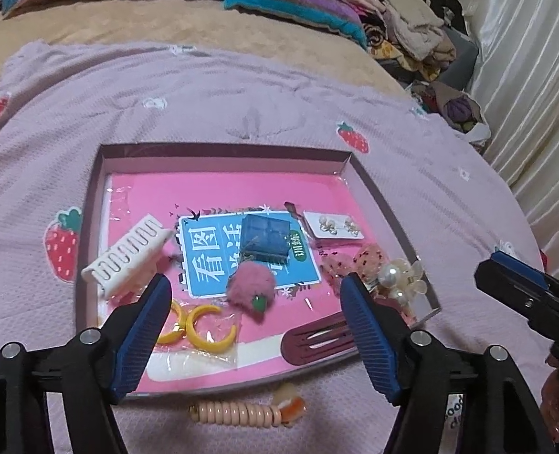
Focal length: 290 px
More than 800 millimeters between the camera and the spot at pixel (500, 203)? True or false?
False.
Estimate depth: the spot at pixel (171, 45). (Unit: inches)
18.6 inches.
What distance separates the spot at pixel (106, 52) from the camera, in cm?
38.3 centimeters.
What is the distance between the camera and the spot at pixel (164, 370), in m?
0.181 meters.
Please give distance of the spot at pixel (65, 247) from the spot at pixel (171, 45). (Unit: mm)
466 millimeters.
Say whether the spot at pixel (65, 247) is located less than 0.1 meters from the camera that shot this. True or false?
False.
